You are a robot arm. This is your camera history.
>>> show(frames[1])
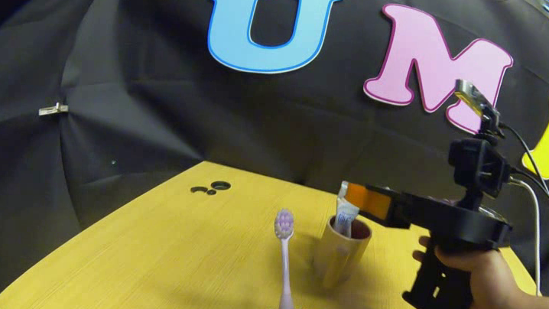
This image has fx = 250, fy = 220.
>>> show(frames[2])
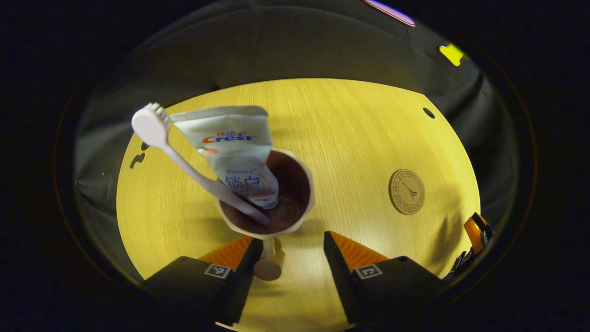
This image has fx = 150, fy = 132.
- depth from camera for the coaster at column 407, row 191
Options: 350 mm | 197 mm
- 197 mm
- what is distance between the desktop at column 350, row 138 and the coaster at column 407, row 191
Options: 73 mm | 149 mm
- 149 mm
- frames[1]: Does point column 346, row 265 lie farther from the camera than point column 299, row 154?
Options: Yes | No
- No
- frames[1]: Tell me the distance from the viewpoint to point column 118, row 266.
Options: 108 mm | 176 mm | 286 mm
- 286 mm
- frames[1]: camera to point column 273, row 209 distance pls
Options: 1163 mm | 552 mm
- 552 mm
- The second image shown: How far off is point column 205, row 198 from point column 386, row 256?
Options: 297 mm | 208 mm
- 297 mm
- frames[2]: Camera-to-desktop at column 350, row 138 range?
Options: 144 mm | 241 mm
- 241 mm
